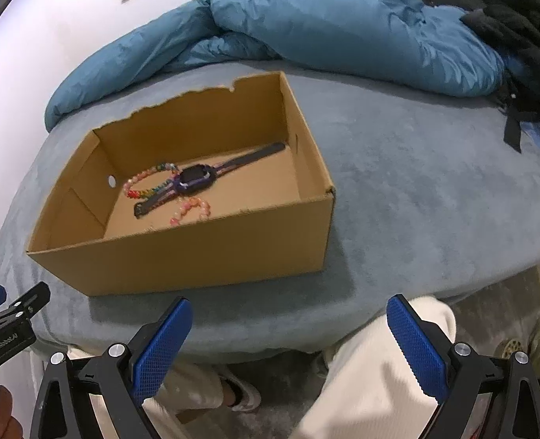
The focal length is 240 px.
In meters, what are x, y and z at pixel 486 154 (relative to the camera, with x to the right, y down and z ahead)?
(0.406, -0.137, 0.308)

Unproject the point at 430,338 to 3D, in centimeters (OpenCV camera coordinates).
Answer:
(5.8, 4.3, 6.5)

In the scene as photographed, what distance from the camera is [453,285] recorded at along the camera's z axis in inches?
8.38

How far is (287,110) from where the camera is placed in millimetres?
286

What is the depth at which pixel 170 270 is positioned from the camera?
196 mm

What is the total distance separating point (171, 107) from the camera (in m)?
0.280

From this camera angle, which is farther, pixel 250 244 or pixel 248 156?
pixel 248 156

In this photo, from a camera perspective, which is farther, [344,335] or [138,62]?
[138,62]

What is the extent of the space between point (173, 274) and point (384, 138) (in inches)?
13.73

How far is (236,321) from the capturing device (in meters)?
0.224

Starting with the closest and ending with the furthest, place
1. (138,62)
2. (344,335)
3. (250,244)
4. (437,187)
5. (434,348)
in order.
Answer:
(434,348)
(250,244)
(344,335)
(437,187)
(138,62)

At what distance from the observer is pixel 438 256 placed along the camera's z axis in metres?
0.234

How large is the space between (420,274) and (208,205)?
0.891ft

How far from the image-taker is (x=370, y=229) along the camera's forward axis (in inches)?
10.55

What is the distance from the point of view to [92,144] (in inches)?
10.74

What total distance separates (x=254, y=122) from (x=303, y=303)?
244 millimetres

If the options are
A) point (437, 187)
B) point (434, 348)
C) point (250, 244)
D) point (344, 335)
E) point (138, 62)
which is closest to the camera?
point (434, 348)

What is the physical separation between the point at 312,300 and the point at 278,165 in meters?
0.192

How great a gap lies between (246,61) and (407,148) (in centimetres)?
46.0

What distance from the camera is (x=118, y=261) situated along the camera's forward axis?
0.578 ft

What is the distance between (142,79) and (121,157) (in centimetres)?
49.6

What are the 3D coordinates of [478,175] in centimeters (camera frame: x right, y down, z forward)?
(34.6, -8.4, 28.8)

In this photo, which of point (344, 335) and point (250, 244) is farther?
point (344, 335)
